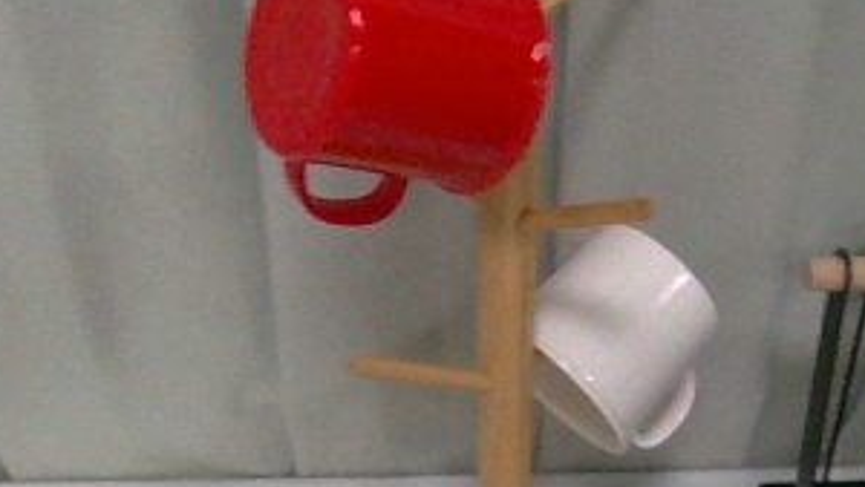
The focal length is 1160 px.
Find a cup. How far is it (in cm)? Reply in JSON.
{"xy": [627, 321], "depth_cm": 44.0}
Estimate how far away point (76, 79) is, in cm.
44.3
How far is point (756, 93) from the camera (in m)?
0.462
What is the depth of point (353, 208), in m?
0.370
